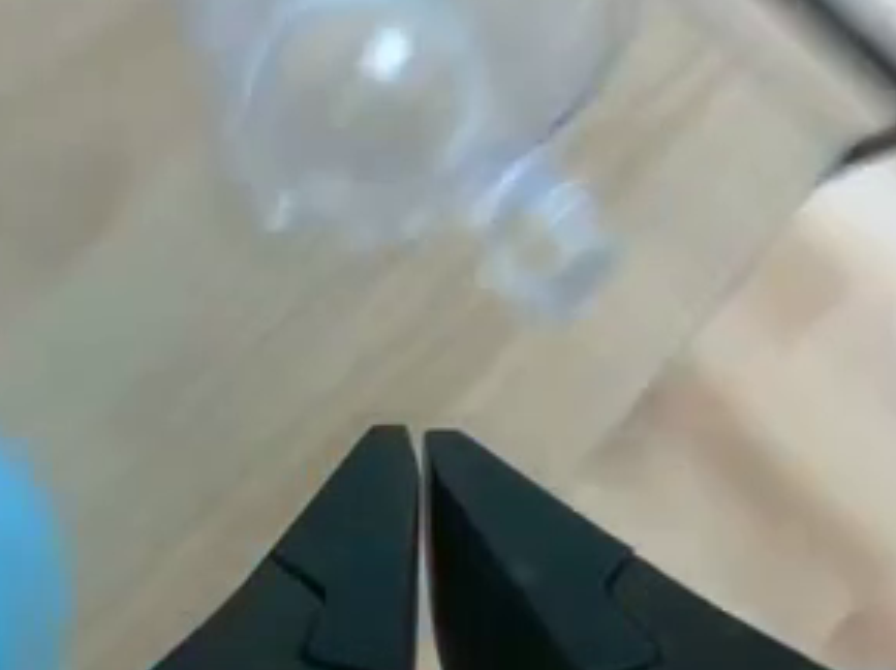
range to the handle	0.24 m
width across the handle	0.03 m
